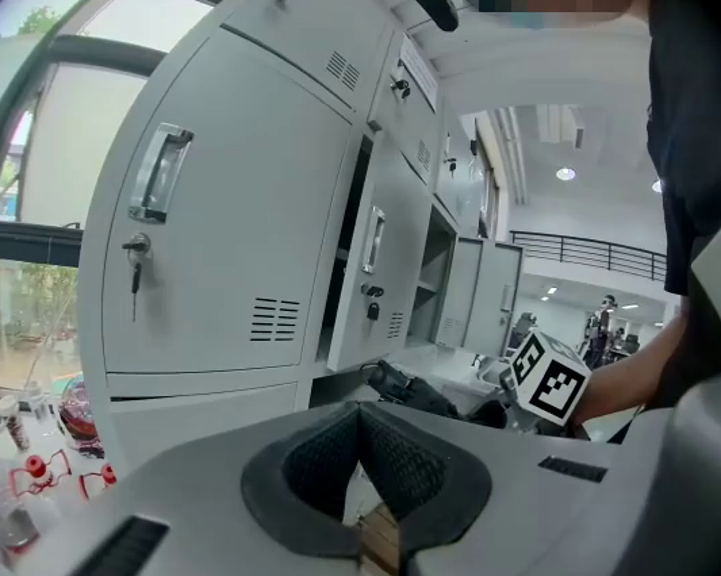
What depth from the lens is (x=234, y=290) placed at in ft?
0.753

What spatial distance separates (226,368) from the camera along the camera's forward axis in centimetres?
22.6

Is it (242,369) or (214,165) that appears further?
(242,369)

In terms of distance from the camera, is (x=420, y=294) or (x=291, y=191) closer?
(x=291, y=191)

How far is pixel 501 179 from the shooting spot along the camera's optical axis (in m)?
2.508

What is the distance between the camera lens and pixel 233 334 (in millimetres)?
232

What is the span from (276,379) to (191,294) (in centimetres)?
17.3

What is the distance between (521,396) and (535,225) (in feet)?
12.008

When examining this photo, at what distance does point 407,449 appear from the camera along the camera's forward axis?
0.066m

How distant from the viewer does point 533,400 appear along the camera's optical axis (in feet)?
0.501

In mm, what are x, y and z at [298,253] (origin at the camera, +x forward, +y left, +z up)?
(288, 89, 51)

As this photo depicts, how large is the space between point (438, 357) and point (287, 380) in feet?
2.236

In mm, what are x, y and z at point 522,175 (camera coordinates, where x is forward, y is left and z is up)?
(2295, -2272, 1641)

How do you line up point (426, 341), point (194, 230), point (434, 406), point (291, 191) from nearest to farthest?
point (194, 230) < point (434, 406) < point (291, 191) < point (426, 341)

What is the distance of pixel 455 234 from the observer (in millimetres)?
753

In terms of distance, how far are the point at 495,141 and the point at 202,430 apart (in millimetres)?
3198

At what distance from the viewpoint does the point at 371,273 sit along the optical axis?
1.138 feet

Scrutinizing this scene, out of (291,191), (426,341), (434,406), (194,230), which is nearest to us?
(194,230)

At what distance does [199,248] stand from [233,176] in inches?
3.75

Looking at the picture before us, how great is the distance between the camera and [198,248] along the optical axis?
19.5 centimetres

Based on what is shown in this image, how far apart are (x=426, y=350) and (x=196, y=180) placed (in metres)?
0.727

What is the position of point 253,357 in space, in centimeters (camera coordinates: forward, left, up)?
(25.3, 14.9, -9.5)

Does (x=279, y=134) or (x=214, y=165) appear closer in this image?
(x=214, y=165)
